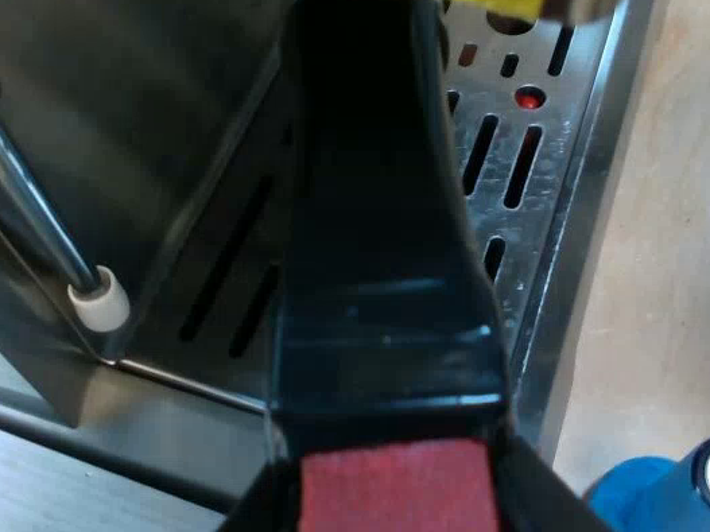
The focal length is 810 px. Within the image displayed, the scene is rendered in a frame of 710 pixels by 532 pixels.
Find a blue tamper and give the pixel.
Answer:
(675, 513)

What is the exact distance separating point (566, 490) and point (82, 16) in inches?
6.00

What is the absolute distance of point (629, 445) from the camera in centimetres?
27.9

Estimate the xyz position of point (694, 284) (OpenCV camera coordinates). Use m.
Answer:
(0.131, 0.007, 0.314)

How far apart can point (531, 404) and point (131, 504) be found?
115 millimetres

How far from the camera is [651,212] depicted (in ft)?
1.093

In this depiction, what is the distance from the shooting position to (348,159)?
0.333 ft

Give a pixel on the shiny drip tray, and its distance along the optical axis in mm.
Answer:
(527, 177), 274 mm

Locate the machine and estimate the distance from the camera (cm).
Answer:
[130,109], 21.9 cm

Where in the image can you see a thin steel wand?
(28, 206)

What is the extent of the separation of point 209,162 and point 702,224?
19.7 cm

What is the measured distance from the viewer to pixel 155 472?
0.742 feet

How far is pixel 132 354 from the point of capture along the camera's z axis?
240mm

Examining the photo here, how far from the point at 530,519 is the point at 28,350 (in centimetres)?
15.8

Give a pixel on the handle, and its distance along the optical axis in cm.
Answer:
(373,230), 9.4 cm

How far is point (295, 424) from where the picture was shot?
81 millimetres

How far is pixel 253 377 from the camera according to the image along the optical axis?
236mm

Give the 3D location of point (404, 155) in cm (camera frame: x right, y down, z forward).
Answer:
(0.6, -1.4, 10.2)

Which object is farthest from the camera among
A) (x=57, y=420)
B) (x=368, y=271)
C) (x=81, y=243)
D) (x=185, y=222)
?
(x=185, y=222)

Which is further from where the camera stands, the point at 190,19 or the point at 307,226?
the point at 190,19

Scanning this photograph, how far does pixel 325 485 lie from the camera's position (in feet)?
0.259

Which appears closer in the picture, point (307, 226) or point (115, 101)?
point (307, 226)
